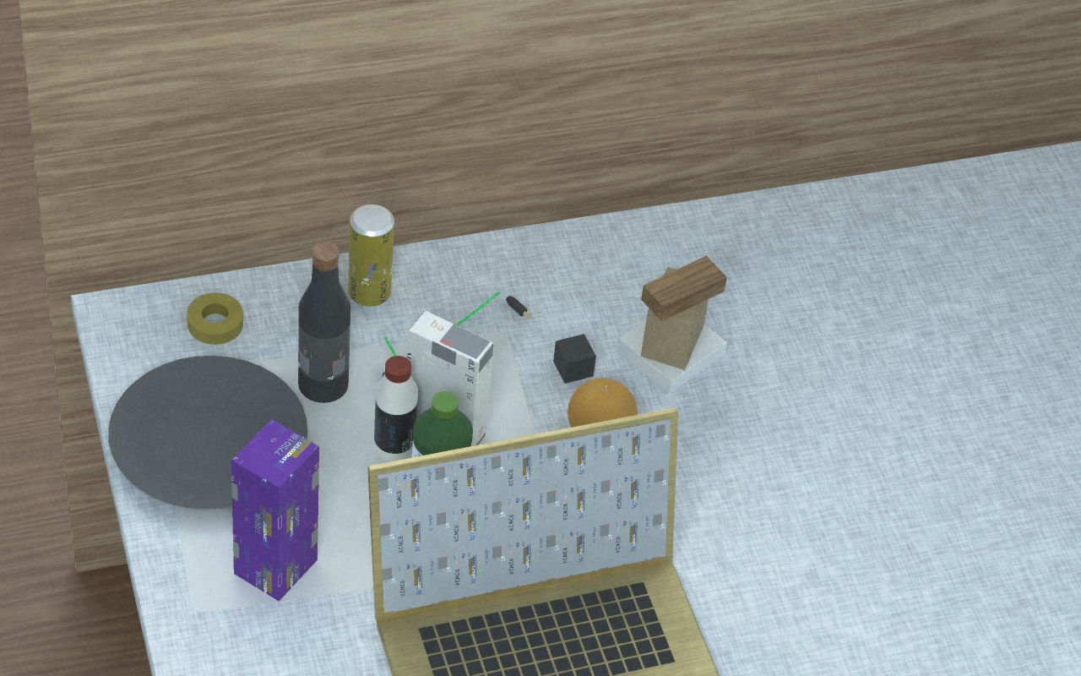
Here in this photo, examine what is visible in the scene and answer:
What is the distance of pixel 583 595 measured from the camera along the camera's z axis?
115.21 inches

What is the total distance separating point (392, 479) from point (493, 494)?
122mm

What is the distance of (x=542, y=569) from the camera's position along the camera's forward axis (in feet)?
9.565

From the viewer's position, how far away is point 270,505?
2.784 metres

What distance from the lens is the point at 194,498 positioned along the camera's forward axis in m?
2.972

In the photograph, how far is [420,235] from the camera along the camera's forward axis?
3.593 m

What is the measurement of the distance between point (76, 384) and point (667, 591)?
107.0cm

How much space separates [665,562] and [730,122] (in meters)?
0.845

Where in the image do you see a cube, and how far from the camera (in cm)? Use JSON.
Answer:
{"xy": [574, 358], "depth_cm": 312.6}

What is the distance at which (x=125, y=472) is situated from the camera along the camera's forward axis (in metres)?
2.984

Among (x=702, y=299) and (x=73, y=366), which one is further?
(x=73, y=366)

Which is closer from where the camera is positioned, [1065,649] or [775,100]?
[1065,649]

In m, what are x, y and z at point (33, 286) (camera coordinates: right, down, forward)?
(-0.840, -0.085, 4.320)

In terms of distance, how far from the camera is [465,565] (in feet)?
9.439

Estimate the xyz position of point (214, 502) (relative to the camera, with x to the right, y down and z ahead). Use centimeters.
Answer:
(-37.1, 18.7, 296.9)

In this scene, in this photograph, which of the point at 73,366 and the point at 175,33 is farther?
the point at 73,366

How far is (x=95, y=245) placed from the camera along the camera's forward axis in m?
3.433

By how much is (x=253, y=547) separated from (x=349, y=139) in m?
0.743
